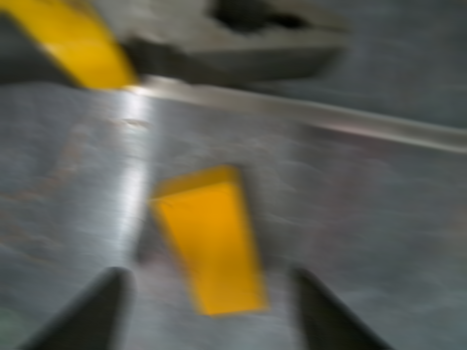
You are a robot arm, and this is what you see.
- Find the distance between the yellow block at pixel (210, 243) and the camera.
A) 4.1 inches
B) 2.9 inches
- B
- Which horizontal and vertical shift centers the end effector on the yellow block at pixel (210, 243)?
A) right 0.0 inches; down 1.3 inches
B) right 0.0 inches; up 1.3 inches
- B
